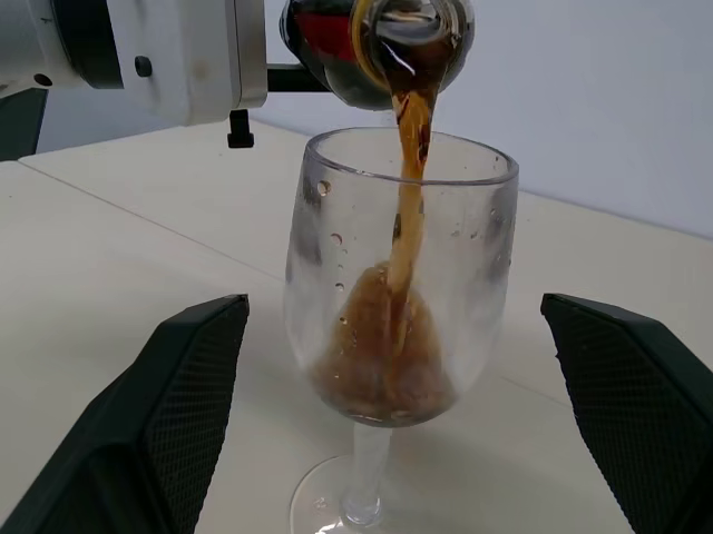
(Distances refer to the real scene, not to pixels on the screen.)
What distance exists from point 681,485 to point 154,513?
0.239 ft

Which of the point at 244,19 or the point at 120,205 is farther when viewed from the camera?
the point at 120,205

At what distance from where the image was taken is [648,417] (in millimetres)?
67

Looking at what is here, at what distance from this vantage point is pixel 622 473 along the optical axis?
0.242 feet

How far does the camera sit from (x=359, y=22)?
11.9cm

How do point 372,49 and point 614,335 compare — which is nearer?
point 614,335

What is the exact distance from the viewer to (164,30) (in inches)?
4.47

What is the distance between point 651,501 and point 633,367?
2.0 cm

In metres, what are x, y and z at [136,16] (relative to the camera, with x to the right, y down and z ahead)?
(-0.057, -0.067, 0.117)

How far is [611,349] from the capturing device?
77 millimetres

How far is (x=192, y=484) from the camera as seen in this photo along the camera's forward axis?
2.70 inches

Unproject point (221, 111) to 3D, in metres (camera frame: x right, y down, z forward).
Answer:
(-0.038, -0.046, 0.130)

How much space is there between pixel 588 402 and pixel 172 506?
0.245 ft

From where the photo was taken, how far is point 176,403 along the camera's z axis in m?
0.06

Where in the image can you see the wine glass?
[396,333]

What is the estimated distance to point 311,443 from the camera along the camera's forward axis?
0.25m
